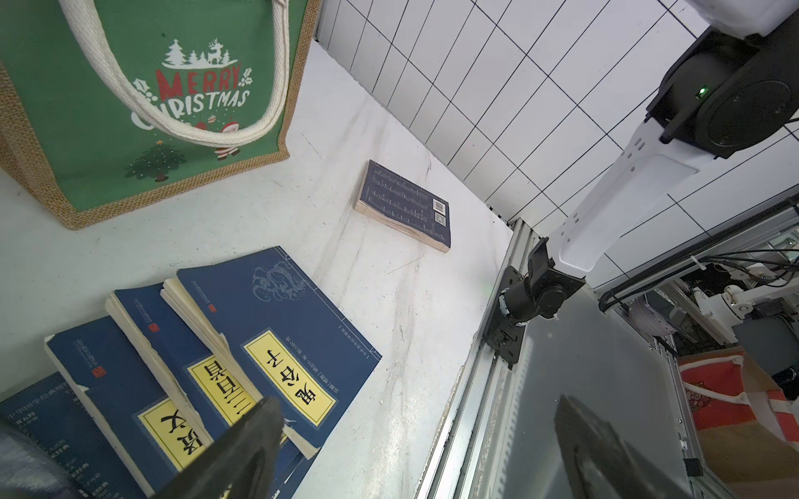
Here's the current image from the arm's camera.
sideways and vertical correction to aim the gripper at the canvas bag @ x=187, y=99, in centimetres?

20.6 left and 8.8 up

Give me the side offset to the navy book @ x=392, y=200, measured from the fingertips. [centimetres]

3.6 left

How much left-right adjustment before the fingers are lined up with the white handle @ x=81, y=16, in centimetres?

18.4 left

Tell me how far into the scene the canvas bag @ x=187, y=99 sits, measured from the camera. [centimetres] Digits only.

25.5

If the end effector travels 90 cm straight along where it's pointed, does it stop short of the navy book @ x=392, y=200? Write 1 for yes and 0 for no.

0

Going 9 cm along the direction the fingers point: short of the white handle @ x=81, y=16 still? Write 1 for yes and 0 for no.

1

